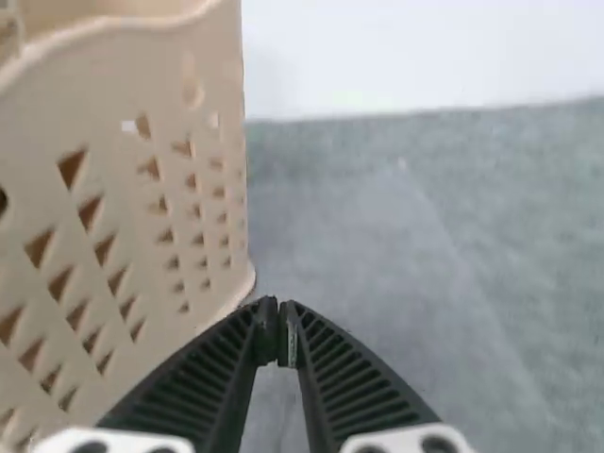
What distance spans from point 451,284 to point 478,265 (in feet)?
0.087

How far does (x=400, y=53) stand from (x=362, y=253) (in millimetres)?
199

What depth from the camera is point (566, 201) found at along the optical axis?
319 millimetres

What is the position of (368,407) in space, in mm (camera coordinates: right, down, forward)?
(11, 36, 85)

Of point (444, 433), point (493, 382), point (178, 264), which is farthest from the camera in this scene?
point (493, 382)

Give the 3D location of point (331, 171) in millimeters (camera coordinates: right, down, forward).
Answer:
(15, -42, 324)

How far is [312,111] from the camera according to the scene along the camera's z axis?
1.248ft

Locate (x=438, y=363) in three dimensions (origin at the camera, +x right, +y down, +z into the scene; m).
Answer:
(0.065, 0.071, 0.221)

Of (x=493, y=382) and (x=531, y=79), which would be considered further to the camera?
(x=531, y=79)

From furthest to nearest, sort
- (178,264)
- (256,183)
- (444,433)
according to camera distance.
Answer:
1. (256,183)
2. (178,264)
3. (444,433)

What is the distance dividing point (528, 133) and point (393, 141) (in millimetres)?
126

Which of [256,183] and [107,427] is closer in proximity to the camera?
[107,427]

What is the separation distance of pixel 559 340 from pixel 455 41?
0.262 metres

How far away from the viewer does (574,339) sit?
237 millimetres

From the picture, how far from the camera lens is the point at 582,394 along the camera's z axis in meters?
0.215

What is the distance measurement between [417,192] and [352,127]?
91 mm

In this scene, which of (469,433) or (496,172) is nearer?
(469,433)

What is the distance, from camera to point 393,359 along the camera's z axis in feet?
0.723

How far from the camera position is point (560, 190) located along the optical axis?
1.074 ft

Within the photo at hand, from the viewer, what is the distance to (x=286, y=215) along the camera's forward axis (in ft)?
0.942

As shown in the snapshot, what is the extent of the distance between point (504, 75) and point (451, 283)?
0.827 feet

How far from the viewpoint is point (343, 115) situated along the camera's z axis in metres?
0.380

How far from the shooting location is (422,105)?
0.402 metres
